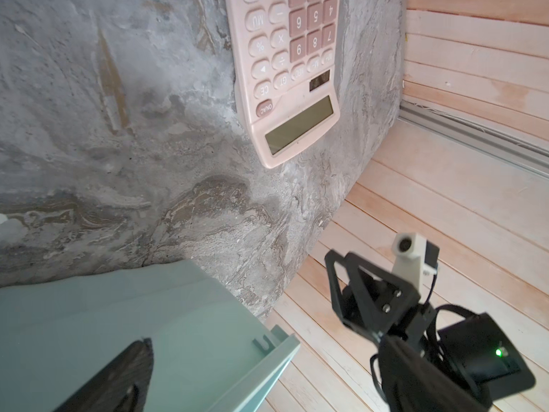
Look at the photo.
1. How far away from the viewer does the pink calculator at (285, 74) sit (centimeters)?
about 20.5cm
2. Compute the depth of the spot at pixel (260, 379) in camera coordinates. In centimeters, please.
about 15.3cm
3. Can you measure the pink calculator at (285, 74) to the spot at pixel (39, 20) (centimeters)?
about 15.4cm
4. Camera distance of the spot at pixel (463, 267) (centimeters)?
about 56.7cm
5. If I'm looking through this camera, how far away is the spot at pixel (314, 305) (centimeters)?
about 69.5cm
